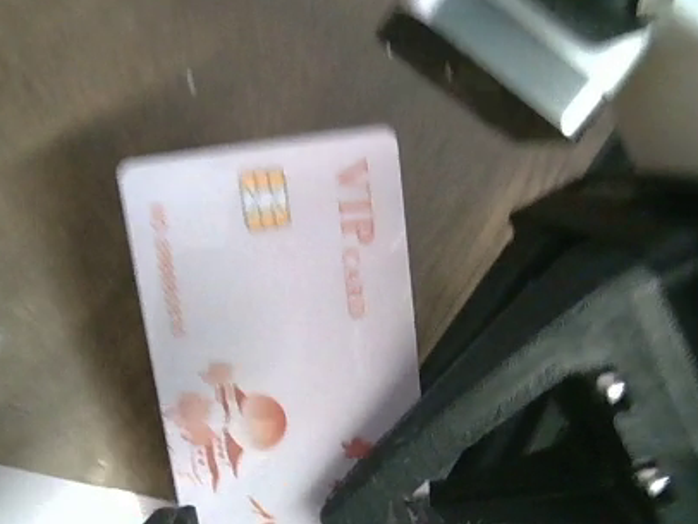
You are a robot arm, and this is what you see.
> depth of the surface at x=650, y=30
4.6 inches
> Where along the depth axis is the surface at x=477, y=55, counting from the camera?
4.7 inches
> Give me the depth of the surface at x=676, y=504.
5.0 inches
